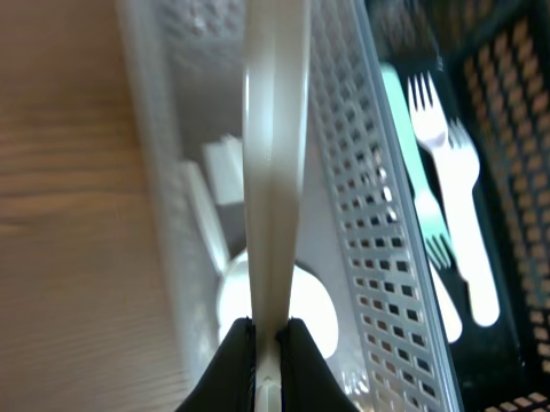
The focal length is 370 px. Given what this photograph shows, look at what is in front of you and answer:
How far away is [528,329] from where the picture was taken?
0.283 m

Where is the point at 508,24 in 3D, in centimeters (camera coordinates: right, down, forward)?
(15.3, -11.9, 24.7)

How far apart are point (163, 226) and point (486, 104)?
252mm

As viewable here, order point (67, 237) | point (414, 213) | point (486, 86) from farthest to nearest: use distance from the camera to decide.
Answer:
1. point (486, 86)
2. point (67, 237)
3. point (414, 213)

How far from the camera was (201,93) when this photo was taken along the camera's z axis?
275 mm

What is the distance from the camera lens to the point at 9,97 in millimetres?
250

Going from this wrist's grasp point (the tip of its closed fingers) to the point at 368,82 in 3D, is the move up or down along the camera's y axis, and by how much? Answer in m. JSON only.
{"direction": "up", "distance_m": 0.102}

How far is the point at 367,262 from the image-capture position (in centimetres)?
24.8

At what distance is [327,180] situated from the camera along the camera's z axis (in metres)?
0.282

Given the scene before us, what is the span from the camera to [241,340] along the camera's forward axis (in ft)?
0.253

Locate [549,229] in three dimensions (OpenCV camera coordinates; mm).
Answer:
(186, 16, 255)

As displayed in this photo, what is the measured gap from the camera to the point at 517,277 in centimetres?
28.5

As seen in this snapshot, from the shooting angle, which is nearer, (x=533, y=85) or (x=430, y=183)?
(x=533, y=85)

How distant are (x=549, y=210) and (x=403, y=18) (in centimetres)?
17.7

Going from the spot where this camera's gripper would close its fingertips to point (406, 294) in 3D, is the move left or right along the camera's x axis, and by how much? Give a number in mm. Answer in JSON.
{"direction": "right", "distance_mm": 76}

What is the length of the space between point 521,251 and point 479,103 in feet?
0.376

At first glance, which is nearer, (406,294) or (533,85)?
(406,294)

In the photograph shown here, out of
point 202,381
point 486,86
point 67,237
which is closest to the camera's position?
point 202,381

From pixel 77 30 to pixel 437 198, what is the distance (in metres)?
0.296

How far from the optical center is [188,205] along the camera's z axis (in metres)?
0.265

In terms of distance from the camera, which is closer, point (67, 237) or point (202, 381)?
point (202, 381)

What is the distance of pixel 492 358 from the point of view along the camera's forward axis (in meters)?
0.287

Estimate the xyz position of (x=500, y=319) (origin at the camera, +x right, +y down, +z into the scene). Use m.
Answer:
(0.175, 0.089, 0.292)

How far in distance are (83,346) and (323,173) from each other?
207 millimetres

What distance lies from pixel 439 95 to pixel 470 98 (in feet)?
0.074

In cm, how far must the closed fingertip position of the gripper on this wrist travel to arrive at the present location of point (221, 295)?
17.1

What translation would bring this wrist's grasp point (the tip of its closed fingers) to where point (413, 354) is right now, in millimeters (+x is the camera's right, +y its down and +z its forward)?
(81, 49, 113)
